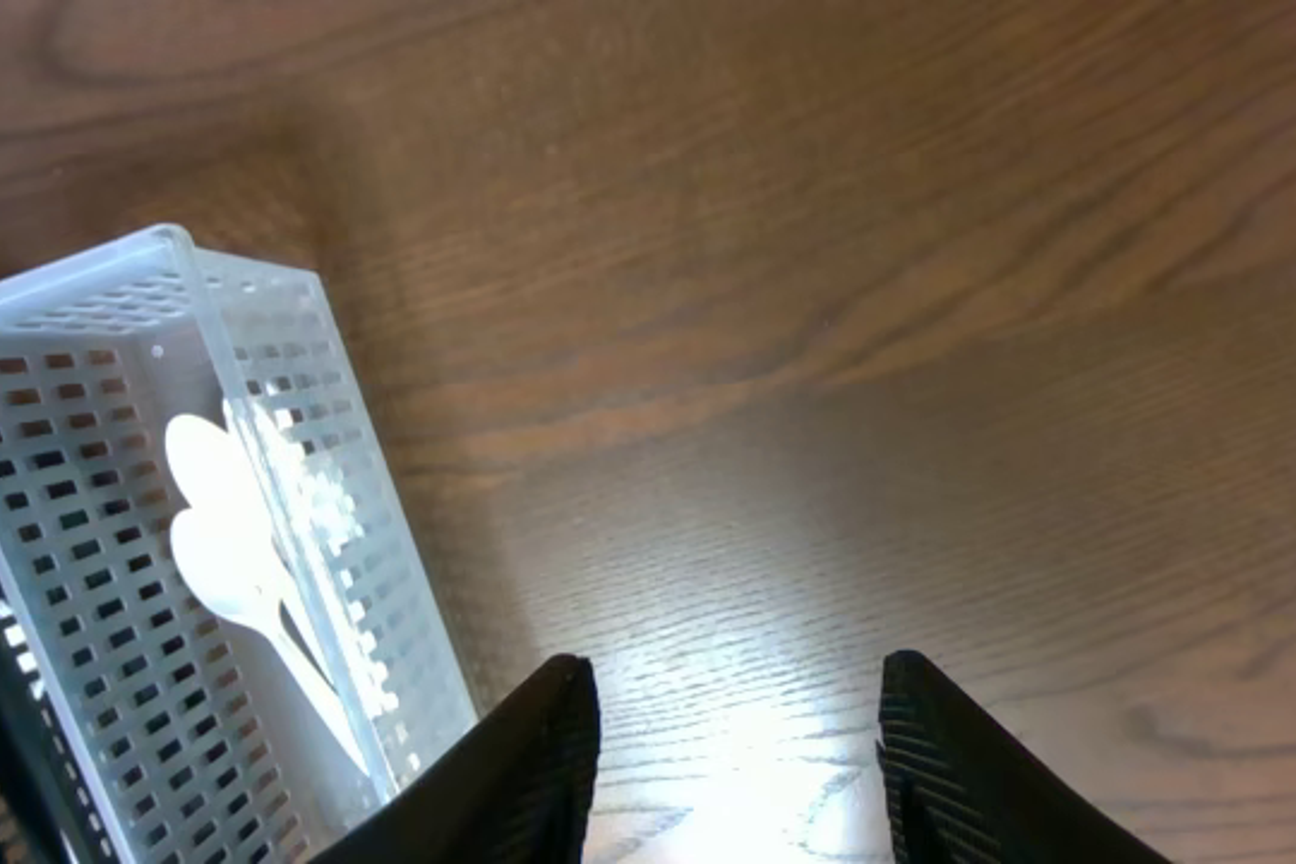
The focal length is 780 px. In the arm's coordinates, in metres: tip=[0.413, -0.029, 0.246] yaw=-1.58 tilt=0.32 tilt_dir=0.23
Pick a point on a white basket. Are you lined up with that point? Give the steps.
White basket: pixel (152, 332)
Spot straight below the gripper: (772, 440)
Offset right in the image: about -0.286 m
Offset up in the image: about 0.046 m
Image right, in the arm's axes = (cos(yaw), sin(yaw)) = (cos(-1.58), sin(-1.58)) = (-0.009, -1.000)
Image up, in the arm's axes = (-sin(yaw), cos(yaw)) = (1.000, -0.009)
Move = offset right * image right + offset up * image up = -0.286 * (-0.009, -1.000) + 0.046 * (1.000, -0.009) = (0.049, 0.286) m
Goal = tip + move = (0.413, -0.029) + (0.049, 0.286) = (0.462, 0.257) m
Distance to move = sqrt(0.049^2 + 0.286^2) = 0.290 m
Lined up (within 0.02 m)? 0.290 >= 0.02, so no
